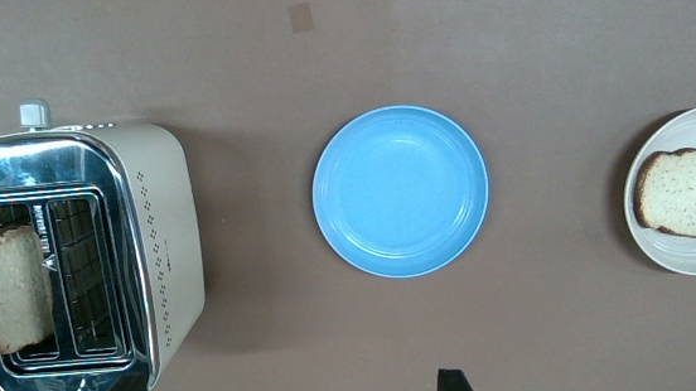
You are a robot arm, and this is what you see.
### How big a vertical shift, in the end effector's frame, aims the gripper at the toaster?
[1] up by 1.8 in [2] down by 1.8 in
[1]

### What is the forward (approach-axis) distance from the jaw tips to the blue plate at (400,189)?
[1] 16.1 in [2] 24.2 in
[1]

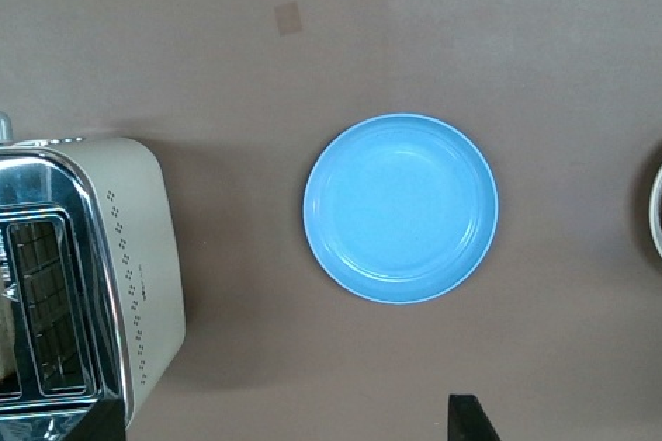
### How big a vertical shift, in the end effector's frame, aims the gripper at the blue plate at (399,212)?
Up by 0.6 in.

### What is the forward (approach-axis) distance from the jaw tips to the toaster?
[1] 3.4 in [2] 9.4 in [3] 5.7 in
[2]

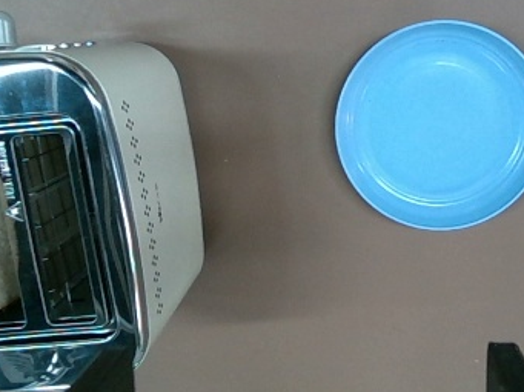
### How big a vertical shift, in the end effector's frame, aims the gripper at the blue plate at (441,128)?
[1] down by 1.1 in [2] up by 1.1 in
[2]

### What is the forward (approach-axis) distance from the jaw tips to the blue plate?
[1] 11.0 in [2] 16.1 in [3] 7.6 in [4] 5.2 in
[2]

